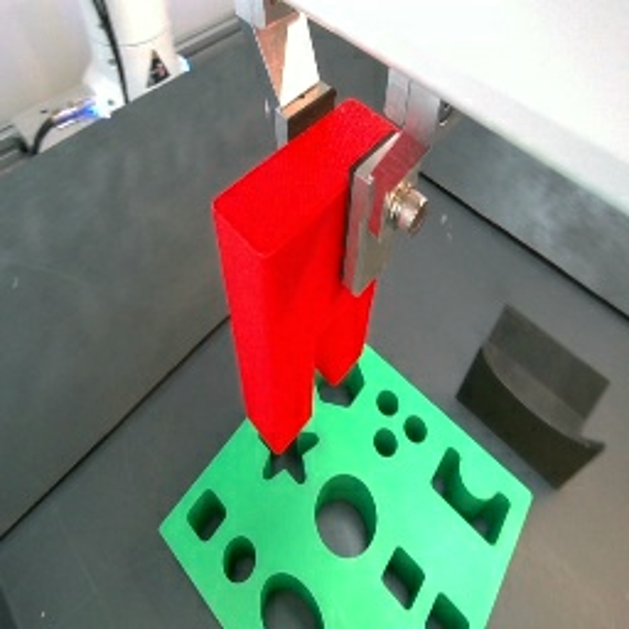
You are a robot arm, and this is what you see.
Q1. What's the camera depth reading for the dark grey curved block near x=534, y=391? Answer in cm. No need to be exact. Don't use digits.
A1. forty-three centimetres

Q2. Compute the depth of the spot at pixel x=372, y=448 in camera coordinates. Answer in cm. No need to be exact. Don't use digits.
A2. thirty-five centimetres

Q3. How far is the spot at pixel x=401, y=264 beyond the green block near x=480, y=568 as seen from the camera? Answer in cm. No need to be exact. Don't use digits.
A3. twenty-three centimetres

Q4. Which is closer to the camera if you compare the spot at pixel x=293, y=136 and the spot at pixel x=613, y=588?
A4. the spot at pixel x=293, y=136

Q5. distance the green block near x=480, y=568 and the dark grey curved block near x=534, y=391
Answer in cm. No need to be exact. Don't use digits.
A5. nineteen centimetres

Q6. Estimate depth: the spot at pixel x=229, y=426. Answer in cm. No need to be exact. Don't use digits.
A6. forty-one centimetres

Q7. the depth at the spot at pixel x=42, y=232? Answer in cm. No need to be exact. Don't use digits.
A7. thirty-six centimetres

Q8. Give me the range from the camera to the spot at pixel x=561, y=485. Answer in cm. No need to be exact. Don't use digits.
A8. thirty-eight centimetres

